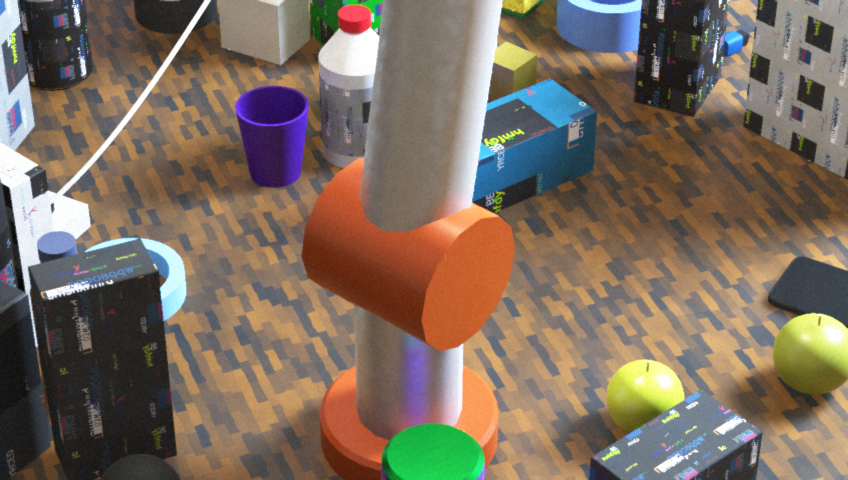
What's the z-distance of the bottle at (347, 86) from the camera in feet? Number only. 6.1
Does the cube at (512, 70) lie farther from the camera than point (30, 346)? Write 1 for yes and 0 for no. 1
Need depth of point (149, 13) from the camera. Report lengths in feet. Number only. 6.9
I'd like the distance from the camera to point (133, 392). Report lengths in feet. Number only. 5.0
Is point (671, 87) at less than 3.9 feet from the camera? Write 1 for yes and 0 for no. 0
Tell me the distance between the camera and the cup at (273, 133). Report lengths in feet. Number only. 6.0
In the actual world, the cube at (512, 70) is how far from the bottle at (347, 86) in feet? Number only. 0.7
